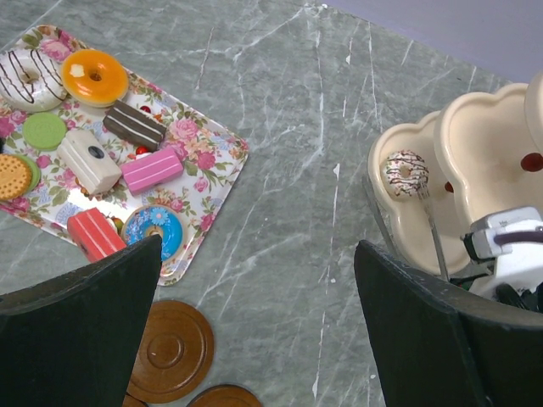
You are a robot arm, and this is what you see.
If a perception system reported the white doughnut at (30, 82)'s side relative to the gripper in the camera view without error, which side would it report, left or right? Answer: left
To slide the orange doughnut at (95, 78) toward the centre of the photo, which side of it should I push, right or left? Answer: left
Which side of the orange doughnut at (95, 78) do I put my fingers on to slide it farther from the gripper, left or right, in the camera view? Answer: right
Moving the white doughnut at (30, 82) away from the photo's centre by pushing: which side is the pusher on, right or left? Answer: right
